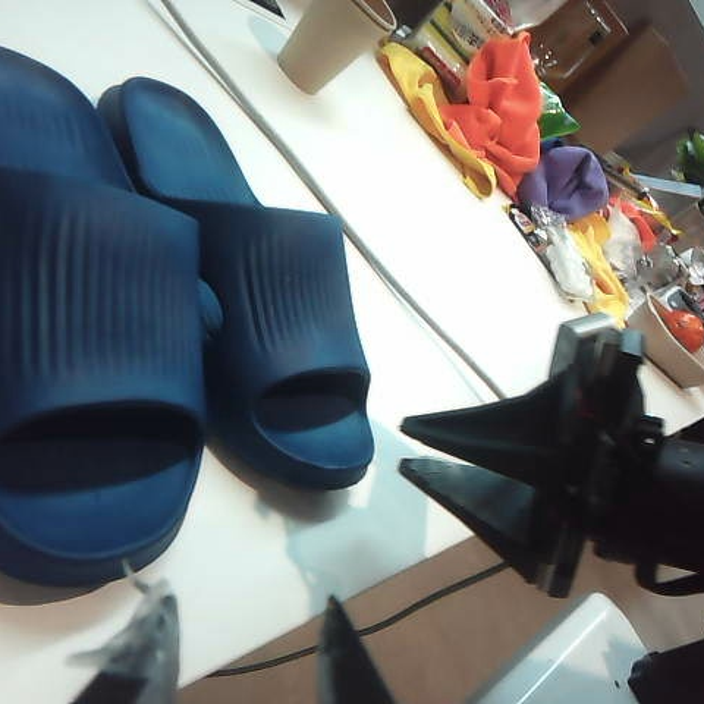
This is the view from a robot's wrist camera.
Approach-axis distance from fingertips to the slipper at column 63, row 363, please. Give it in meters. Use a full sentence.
Ignoring sideways offset, the slipper at column 63, row 363 is ahead of the fingertips along the gripper's pointing direction by 0.141 m.
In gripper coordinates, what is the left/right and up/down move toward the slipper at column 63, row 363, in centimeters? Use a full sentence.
The alignment correction needed for the slipper at column 63, row 363 in gripper coordinates is 8.1 cm to the left and 3.9 cm down.
